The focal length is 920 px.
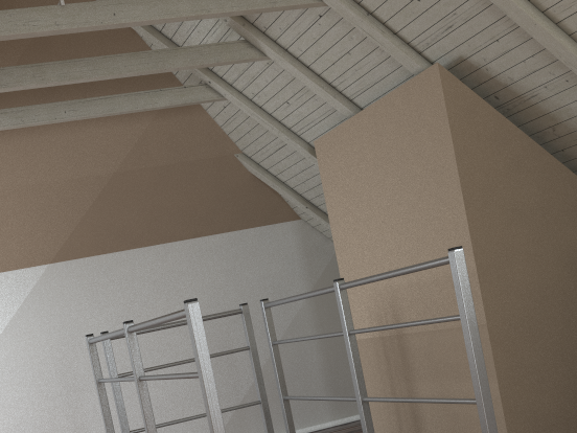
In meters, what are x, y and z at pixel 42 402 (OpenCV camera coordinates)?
(-1.39, 1.03, 5.01)

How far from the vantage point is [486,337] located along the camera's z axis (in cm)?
358

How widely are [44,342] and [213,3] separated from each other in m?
2.36

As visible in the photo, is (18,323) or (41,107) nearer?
(41,107)

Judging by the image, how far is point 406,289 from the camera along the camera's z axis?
13.4 ft

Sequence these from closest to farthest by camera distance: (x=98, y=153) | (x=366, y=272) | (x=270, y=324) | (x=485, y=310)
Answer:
(x=485, y=310), (x=270, y=324), (x=366, y=272), (x=98, y=153)

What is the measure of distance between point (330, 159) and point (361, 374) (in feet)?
4.83

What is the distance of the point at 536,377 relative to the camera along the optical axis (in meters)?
3.61

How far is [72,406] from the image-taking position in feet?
16.6

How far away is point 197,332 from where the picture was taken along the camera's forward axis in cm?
236

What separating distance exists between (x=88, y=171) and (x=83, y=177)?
4 cm

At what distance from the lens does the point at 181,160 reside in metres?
5.26

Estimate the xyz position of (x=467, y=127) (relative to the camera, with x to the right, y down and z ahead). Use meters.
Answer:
(0.67, -0.32, 3.68)

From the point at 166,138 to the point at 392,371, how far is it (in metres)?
1.85

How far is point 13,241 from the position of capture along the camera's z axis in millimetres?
5013

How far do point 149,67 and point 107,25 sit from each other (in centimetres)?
67

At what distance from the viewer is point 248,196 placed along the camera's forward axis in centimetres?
556

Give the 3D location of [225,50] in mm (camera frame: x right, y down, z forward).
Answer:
(-285, -714, 4236)

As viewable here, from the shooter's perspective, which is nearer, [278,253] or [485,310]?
[485,310]

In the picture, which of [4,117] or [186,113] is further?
[186,113]

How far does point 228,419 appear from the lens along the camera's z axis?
540 cm

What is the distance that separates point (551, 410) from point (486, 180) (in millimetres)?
923

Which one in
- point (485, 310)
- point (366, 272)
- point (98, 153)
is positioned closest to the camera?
point (485, 310)
